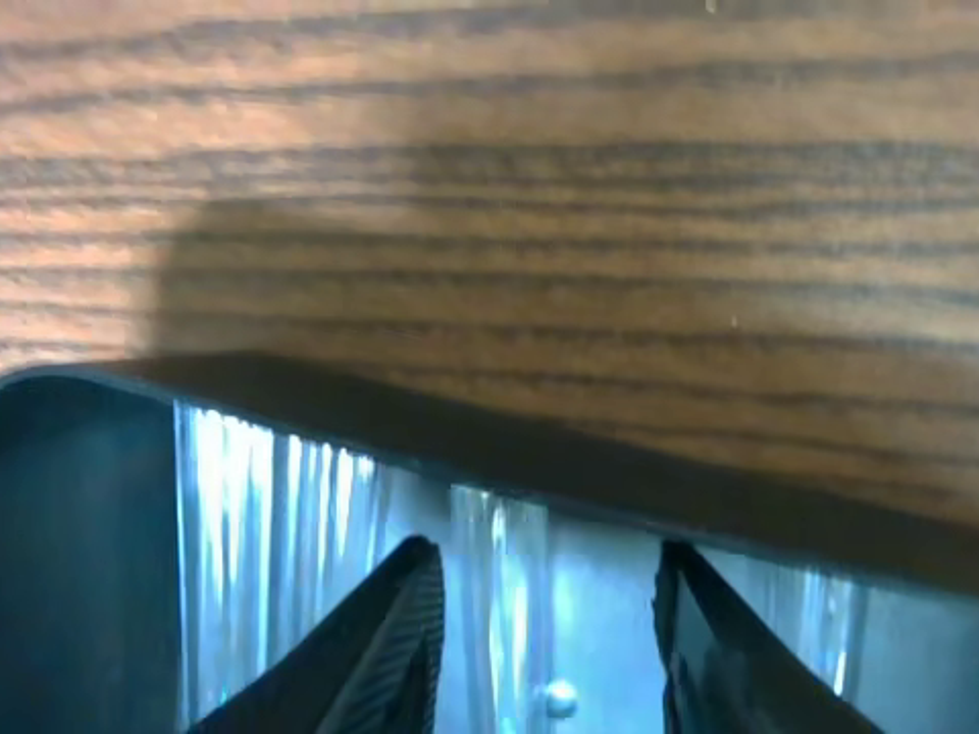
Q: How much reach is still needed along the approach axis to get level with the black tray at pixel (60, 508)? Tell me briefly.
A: Something like 0.010 m.
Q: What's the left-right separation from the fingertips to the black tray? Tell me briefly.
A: Best guess: 0.084 m left.
